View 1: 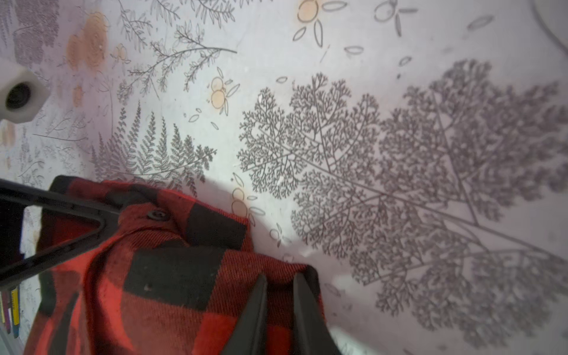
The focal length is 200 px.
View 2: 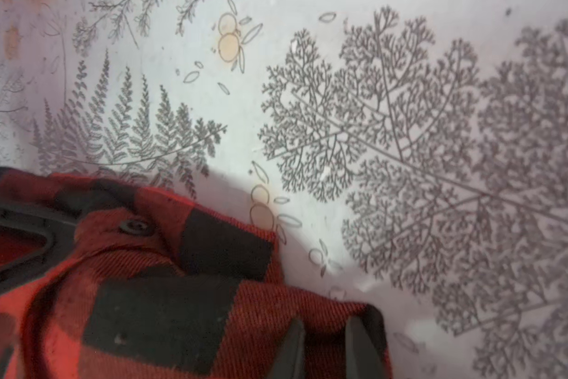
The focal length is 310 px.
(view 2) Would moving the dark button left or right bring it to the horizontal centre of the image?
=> right
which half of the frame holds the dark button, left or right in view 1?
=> left
